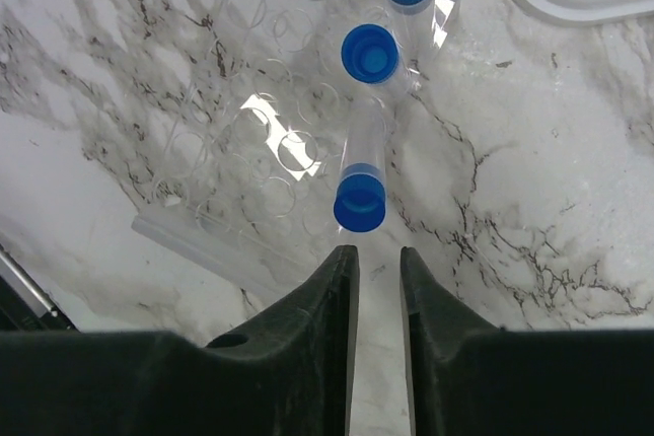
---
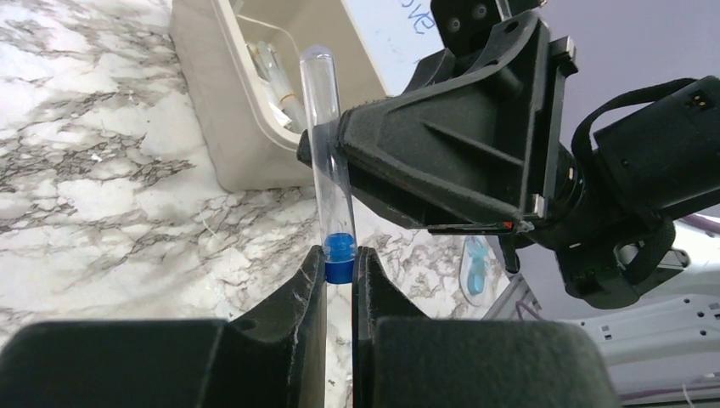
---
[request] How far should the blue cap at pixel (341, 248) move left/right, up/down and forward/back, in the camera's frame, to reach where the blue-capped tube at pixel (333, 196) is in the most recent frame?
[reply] left 0.2 cm, up 1.8 cm, back 0.2 cm
